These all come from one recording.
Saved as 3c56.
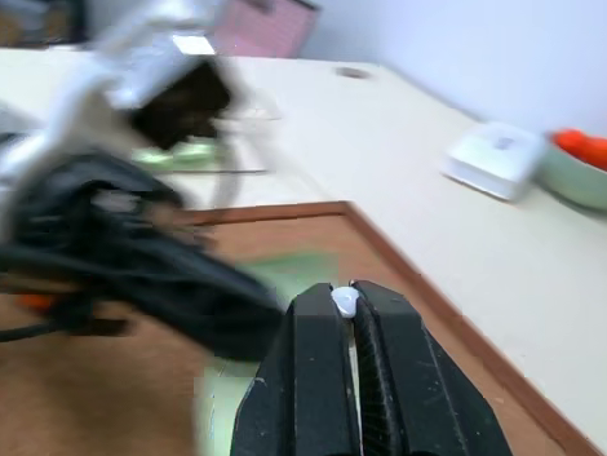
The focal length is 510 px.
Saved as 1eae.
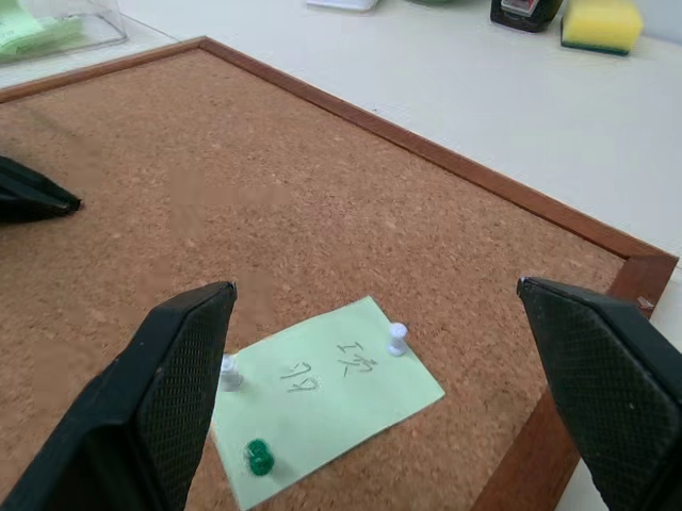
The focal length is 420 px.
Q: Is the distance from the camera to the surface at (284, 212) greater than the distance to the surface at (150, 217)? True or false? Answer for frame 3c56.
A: True.
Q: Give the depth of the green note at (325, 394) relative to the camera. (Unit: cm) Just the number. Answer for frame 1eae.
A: 14.5
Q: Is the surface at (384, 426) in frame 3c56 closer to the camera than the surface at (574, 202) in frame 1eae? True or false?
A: True.
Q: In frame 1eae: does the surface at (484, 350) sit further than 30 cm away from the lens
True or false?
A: False.
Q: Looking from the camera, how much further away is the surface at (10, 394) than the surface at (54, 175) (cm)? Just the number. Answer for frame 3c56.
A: 5.1
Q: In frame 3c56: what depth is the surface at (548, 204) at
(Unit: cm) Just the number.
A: 57.7
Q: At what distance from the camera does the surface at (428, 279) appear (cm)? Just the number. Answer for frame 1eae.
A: 18.6
